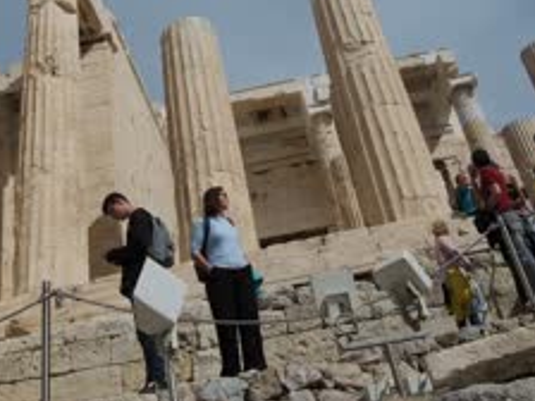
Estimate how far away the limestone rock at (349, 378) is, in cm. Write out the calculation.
Edge pixels: (324, 375), (372, 375)
Actual span ≈ 35.8 cm
Span in pixels = 372 - 324 = 48 px
Focal length ≈ 710 px
Distance = focal length · actual span / span in pixels = 710 · 35.8 / 48 = 529.5 cm
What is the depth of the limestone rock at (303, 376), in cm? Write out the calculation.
Edge pixels: (283, 378), (323, 377)
Actual span ≈ 28.3 cm
Span in pixels = √((323 - 283)² + (378 - 377)²) = 40 px
Distance = focal length · actual span / span in pixels = 710 · 28.3 / 40 = 502.3 cm
